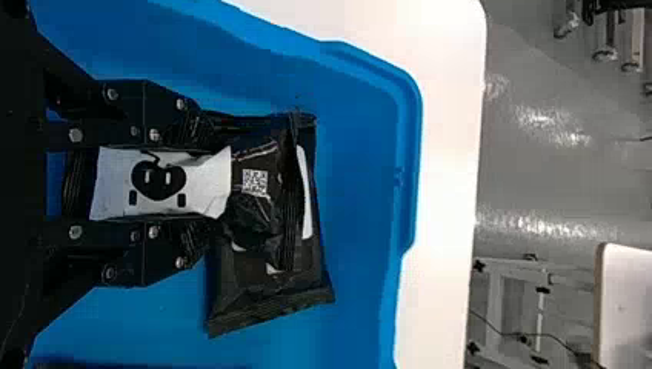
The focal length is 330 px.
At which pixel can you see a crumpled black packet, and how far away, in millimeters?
(162,183), 150 millimeters

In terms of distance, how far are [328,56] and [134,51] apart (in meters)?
0.107

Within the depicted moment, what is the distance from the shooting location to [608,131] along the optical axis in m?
2.651

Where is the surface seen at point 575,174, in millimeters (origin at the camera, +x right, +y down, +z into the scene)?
(1774, -62, 2344)

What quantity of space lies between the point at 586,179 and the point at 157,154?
3.055 meters

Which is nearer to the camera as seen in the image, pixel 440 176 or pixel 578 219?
pixel 440 176

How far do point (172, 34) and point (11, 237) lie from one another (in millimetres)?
124

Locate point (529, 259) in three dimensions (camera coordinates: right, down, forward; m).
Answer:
(1.228, 0.459, 1.993)

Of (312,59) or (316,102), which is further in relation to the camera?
(316,102)

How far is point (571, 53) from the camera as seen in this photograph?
2294 mm

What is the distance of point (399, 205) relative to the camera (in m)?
0.228

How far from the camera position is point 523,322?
191.3 centimetres

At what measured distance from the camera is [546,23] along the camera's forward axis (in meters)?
2.103

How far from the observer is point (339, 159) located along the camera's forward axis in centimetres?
27.2

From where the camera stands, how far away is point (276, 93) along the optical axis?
227mm

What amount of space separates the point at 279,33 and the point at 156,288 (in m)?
0.167

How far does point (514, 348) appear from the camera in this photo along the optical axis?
6.051 feet

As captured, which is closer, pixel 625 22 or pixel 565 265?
pixel 565 265
